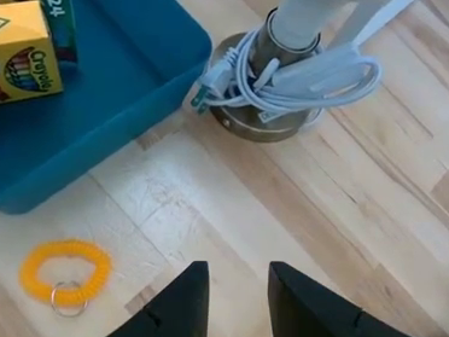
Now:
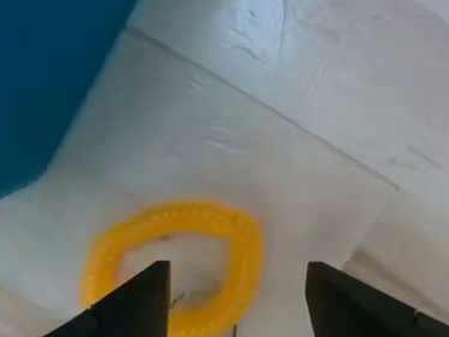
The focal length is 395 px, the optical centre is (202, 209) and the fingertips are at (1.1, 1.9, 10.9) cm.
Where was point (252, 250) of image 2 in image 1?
[105, 271]
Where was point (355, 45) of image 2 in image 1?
[169, 210]
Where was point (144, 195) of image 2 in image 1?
[67, 235]
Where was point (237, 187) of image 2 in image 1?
[109, 245]
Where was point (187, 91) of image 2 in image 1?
[103, 205]
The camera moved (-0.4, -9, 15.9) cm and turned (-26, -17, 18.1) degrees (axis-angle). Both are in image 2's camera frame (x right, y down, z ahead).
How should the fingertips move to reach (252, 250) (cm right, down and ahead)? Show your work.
In image 1: (105, 271)
Lens distortion: small
With the camera's turn undone = (105, 271) rotated by (26, 17, -18.1) degrees = (218, 99)
Parallax in y = 99 − 250 = -151 px
Pixels from centre = 99 − 209 = -110 px
Depth = (focal length × move down − pixels from centre × move ahead) / parallax = (395 × (-9) − (-110) × 15.9) / (-151) = (-3555 − (-1749)) / (-151) = -1806 / (-151) = 12.0 cm
Right of the camera = (x − centre x) × depth / focal length = (252 − 202) × 12.0 / 395 = 1.5 cm
Down from the camera = (y − centre y) × depth / focal length = (250 − 209) × 12.0 / 395 = 1.2 cm
Offset = (right, down, depth) − fingertips = (1.5, 1.2, 12.0) − (1.1, 1.9, 10.9) = (0.4, -0.7, 1.1) cm
Between the fingers? maybe
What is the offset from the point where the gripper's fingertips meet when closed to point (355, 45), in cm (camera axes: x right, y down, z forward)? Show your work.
In image 1: (169, 210)
Lens distortion: small
With the camera's turn undone = (169, 210) rotated by (26, 17, -18.1) degrees = (261, 9)
Parallax in x = 261 − 355 = -94 px
Pixels from centre = 261 − 202 = 59 px
Depth = (focal length × move right − pixels from centre × move ahead) / parallax = (395 × (-0.4) − 59 × 15.9) / (-94) = (-158 − 938.1) / (-94) = -1096.1 / (-94) = 11.7 cm
Right of the camera = (x − centre x) × depth / focal length = (355 − 202) × 11.7 / 395 = 4.5 cm
Down from the camera = (y − centre y) × depth / focal length = (45 − 209) × 11.7 / 395 = -4.9 cm
Offset = (right, down, depth) − fingertips = (4.5, -4.9, 11.7) − (1.1, 1.9, 10.9) = (3.4, -6.8, 0.8) cm
Between the fingers? no
